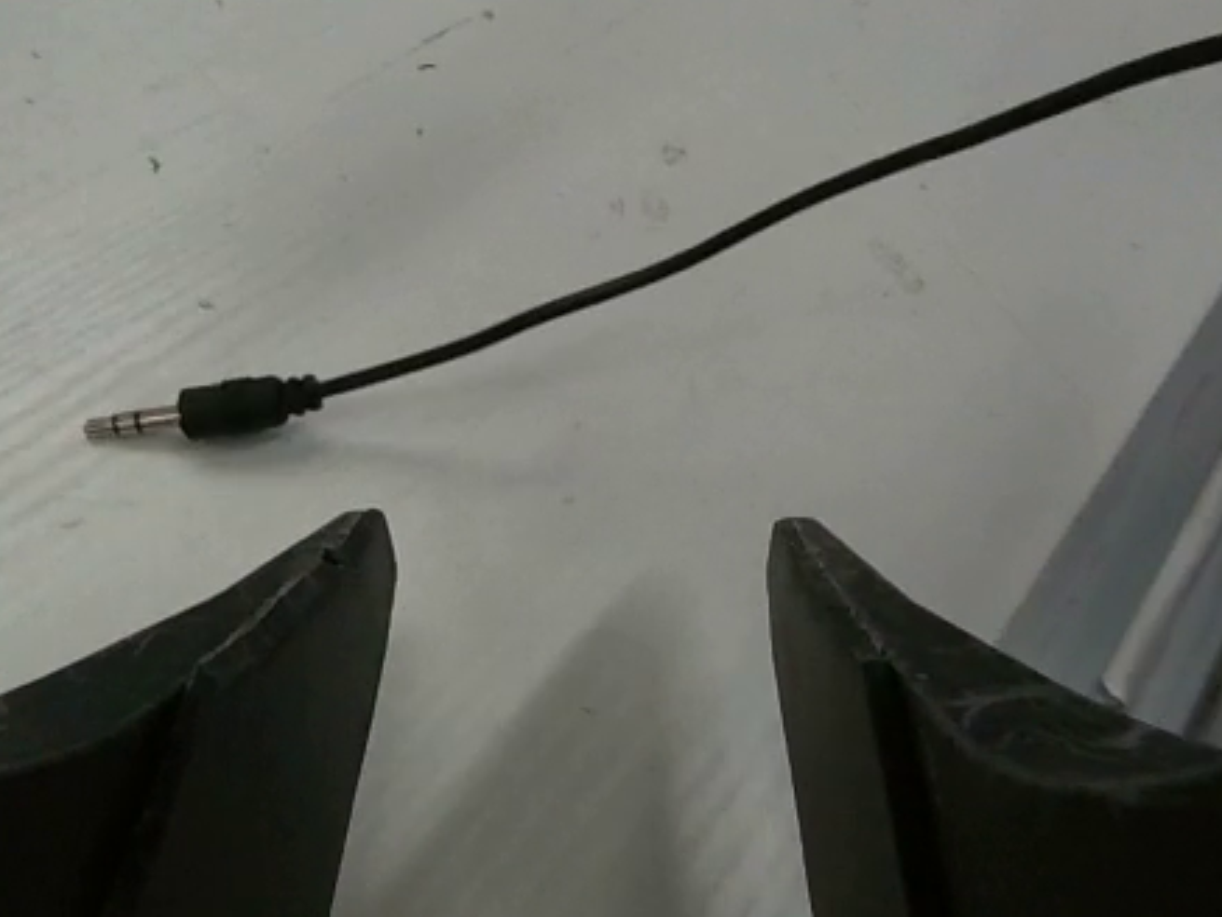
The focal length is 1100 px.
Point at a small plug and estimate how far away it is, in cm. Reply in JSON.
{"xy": [239, 406], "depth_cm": 16.5}
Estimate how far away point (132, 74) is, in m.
0.20
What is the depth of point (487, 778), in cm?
15.6
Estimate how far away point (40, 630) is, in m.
0.15
